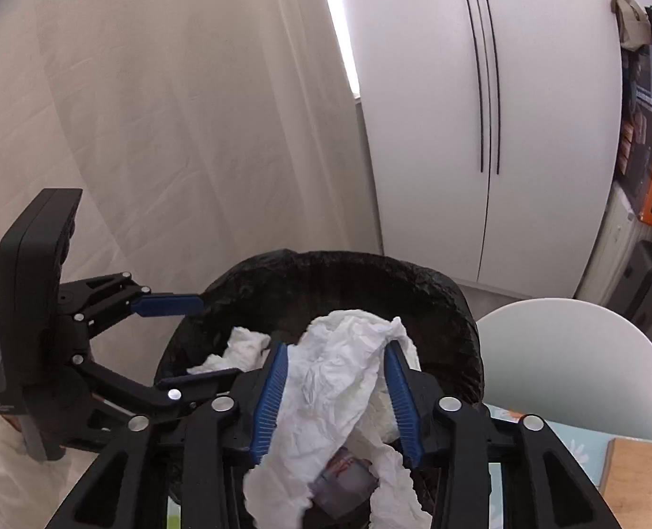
For this image, is the camera closer to the surface at 135,77 or not, when compared with the surface at 411,271? (Y/N)
N.
the depth at the surface at 298,56?
28.1 inches.
Tell me the distance from the viewpoint to the surface at 107,422.
3.6 inches.
